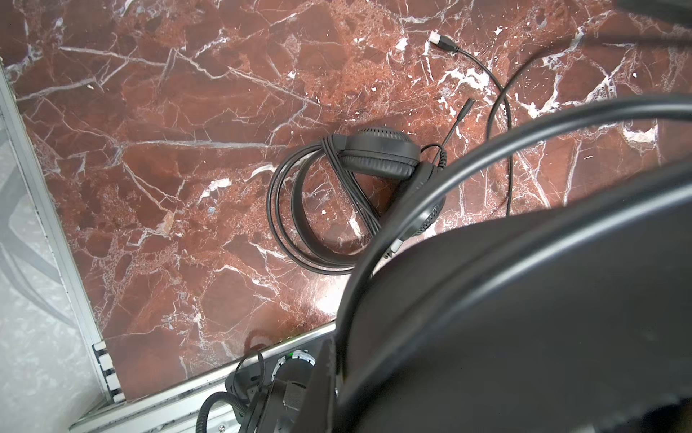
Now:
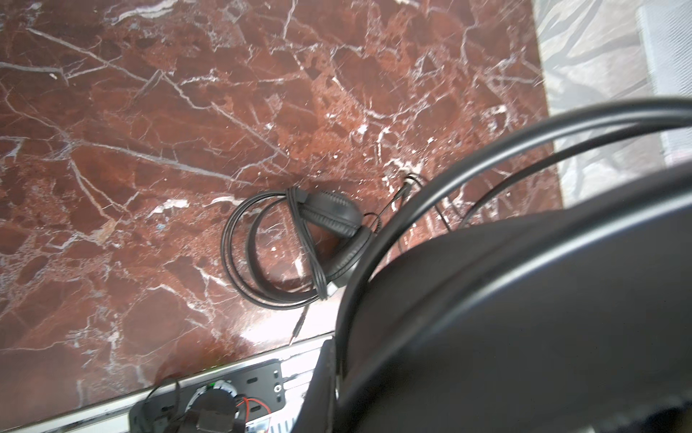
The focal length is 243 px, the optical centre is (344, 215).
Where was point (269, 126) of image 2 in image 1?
[292, 74]
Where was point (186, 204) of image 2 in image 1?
[229, 182]
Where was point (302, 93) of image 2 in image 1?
[321, 22]
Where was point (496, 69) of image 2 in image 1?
out of view
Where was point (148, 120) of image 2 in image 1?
[175, 105]
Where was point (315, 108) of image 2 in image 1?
[339, 37]
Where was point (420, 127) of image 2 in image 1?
[482, 16]
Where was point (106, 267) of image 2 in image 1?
[176, 256]
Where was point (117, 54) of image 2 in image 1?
[133, 46]
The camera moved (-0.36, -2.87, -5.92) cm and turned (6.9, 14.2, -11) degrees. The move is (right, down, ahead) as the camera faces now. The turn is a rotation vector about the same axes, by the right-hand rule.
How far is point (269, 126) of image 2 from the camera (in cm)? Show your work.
Match in image 1: (292, 74)
Lens distortion: small, but non-square pixels can throw off triangulation
Estimated depth ≈ 41.6 cm
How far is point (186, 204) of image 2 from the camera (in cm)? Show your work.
Match in image 1: (229, 182)
Lens distortion: small
With the camera's turn undone = (229, 182) rotated by (-6.9, -14.2, 11) degrees = (154, 178)
Disparity in x = 154 - 186 = -32 px
Pixels from centre = 154 - 344 = -190 px
Depth = (focal length · move right - pixels from centre · move ahead) / disparity = (243 · (-0.36) - (-190) · (-5.92)) / (-32) = (-87.48 - 1124.8) / (-32) = -1212.28 / (-32) = 37.9 cm
